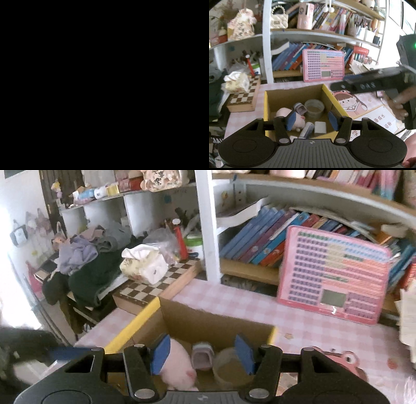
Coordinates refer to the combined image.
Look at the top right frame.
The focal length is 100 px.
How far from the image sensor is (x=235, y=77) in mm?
366

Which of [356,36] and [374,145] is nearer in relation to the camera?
[374,145]

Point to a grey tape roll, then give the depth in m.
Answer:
(314, 108), 0.411 m

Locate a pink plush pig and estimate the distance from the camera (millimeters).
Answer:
(283, 112), 304 millimeters

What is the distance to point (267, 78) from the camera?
0.56m

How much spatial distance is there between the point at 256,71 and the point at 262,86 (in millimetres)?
120

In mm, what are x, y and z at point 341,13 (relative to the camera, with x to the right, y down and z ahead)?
(210, -550, 513)

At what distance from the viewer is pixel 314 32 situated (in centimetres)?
52.2

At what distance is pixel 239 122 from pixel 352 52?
92.9 cm

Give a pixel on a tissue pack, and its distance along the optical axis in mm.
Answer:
(237, 82), 359 mm

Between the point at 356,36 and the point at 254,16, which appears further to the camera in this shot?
the point at 356,36

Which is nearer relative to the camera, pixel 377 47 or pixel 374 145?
pixel 374 145

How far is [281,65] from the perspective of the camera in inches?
24.73

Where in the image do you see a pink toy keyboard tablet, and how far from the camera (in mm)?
(323, 65), 644 mm

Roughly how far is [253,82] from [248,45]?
403 millimetres

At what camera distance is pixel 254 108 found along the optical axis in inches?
15.31

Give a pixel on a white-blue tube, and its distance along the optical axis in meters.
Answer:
(308, 129), 0.311 meters

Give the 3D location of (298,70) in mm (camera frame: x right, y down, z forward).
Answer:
(-102, -133, 677)

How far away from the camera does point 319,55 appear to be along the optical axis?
0.62 metres

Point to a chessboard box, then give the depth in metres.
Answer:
(244, 95), 0.385 metres

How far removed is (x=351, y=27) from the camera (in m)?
0.56

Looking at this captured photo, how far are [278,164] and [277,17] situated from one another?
0.58 m

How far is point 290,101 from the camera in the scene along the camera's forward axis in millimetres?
391
